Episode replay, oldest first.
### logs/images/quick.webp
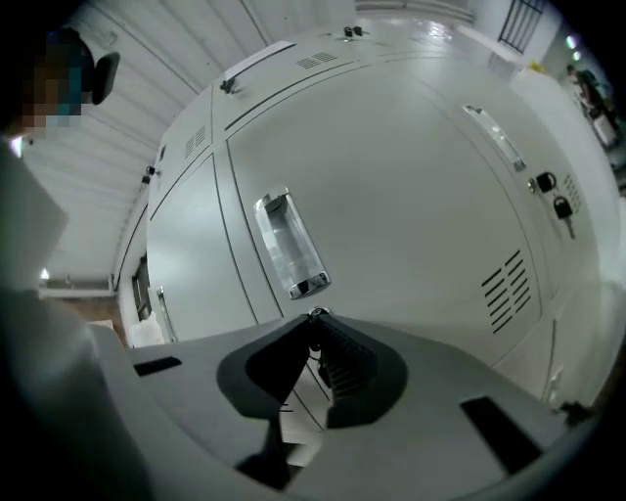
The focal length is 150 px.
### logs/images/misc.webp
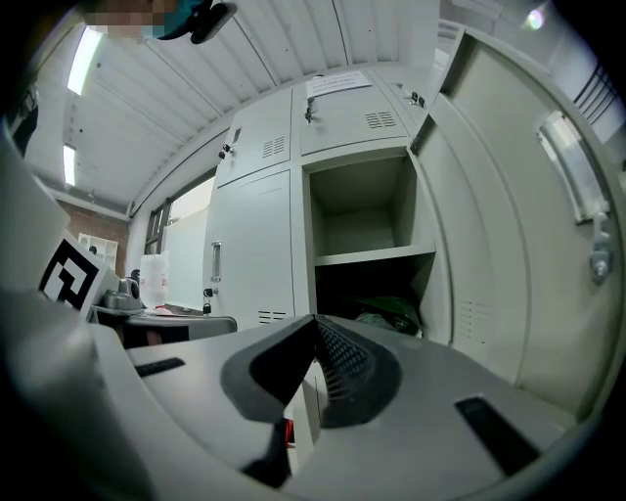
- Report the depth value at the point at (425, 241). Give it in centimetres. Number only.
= 30.7
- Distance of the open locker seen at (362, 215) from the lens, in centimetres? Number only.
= 67.5
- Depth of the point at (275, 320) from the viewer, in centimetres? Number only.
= 28.0
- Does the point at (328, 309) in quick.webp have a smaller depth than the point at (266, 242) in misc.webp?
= Yes
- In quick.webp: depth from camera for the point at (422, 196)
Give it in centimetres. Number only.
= 11.1
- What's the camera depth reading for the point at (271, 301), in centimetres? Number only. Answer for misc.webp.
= 28.8
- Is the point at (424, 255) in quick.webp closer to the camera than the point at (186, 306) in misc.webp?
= Yes
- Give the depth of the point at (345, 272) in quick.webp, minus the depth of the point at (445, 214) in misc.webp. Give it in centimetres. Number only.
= -9.9
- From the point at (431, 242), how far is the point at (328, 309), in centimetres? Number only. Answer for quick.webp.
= 10.5
